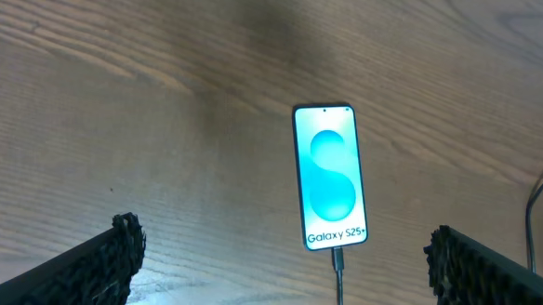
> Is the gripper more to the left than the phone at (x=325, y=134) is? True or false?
True
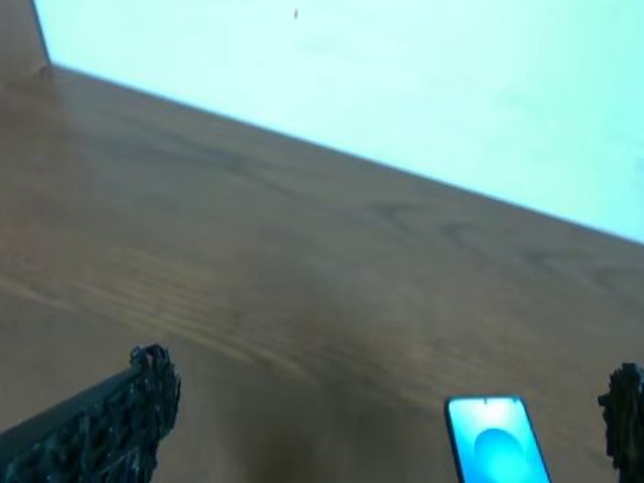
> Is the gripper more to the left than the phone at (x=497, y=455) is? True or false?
True
